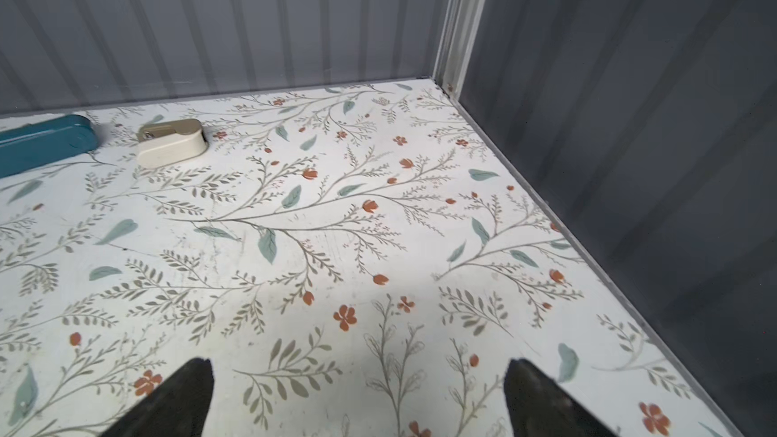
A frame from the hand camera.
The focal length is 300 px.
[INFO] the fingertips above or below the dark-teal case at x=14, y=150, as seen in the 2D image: below
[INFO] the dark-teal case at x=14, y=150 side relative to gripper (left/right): left
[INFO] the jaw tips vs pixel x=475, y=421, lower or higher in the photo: higher
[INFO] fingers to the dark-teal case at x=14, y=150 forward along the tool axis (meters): 0.222
